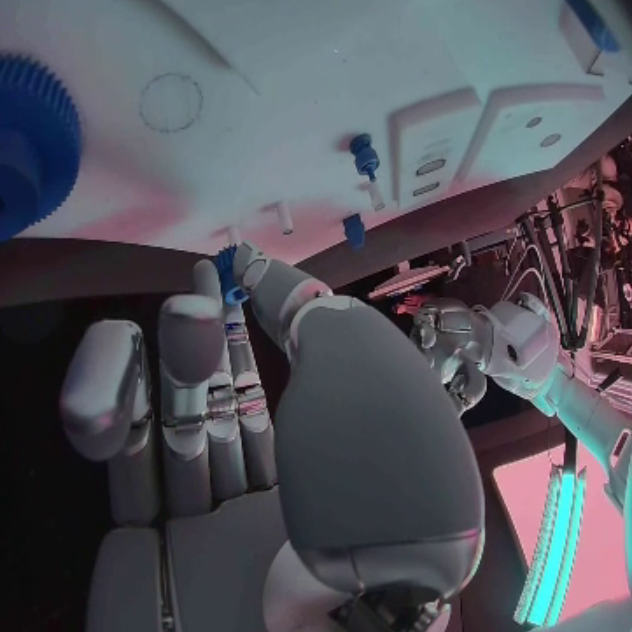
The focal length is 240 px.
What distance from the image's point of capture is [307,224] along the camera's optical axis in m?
0.215

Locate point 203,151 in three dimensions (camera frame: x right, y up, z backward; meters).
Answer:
(-0.048, 0.062, -0.091)

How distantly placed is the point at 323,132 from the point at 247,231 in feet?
0.311

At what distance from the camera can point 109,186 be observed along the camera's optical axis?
7.5cm

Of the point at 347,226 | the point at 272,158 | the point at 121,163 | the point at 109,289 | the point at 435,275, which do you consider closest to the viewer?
the point at 121,163

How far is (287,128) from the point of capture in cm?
10.1

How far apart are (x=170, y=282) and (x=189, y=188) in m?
0.133

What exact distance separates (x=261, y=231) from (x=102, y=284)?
14.3cm

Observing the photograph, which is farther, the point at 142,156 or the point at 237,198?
the point at 237,198

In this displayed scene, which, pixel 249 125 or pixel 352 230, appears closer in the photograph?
pixel 249 125

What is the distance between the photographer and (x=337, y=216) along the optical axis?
0.219 meters

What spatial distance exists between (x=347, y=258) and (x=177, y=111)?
36.2 centimetres

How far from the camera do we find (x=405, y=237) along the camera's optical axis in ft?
1.267

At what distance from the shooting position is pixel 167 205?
11.0 cm

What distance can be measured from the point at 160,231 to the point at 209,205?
35mm

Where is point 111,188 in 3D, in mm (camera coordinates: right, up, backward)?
(-90, 51, -76)

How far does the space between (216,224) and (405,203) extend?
0.176m

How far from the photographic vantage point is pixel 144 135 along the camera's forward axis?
6.7cm

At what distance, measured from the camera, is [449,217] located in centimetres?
34.0

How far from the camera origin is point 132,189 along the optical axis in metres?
0.086

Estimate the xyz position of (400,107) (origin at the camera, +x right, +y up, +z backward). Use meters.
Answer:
(0.046, 0.088, -0.105)

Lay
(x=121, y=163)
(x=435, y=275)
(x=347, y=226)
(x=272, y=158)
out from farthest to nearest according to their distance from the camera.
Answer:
(x=435, y=275) > (x=347, y=226) > (x=272, y=158) > (x=121, y=163)
